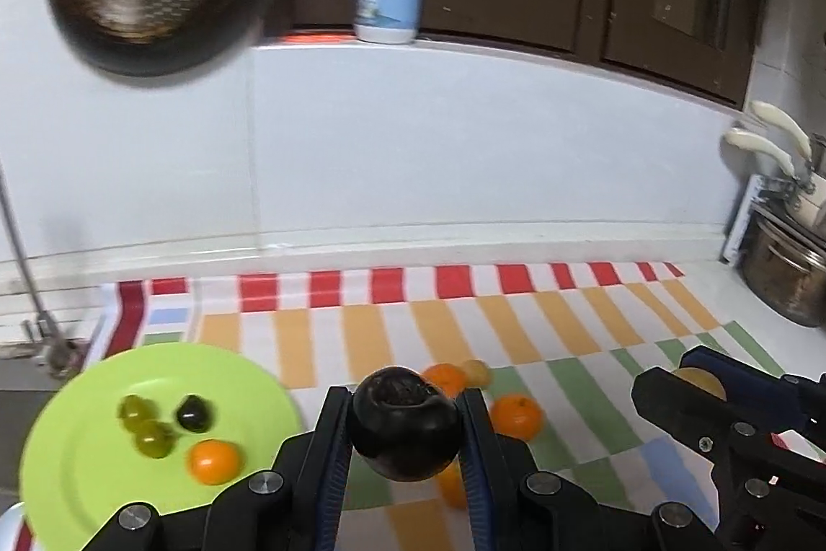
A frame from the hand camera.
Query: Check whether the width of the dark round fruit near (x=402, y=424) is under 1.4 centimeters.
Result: No
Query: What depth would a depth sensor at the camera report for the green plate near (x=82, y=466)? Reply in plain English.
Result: It's about 24.0 centimeters away.
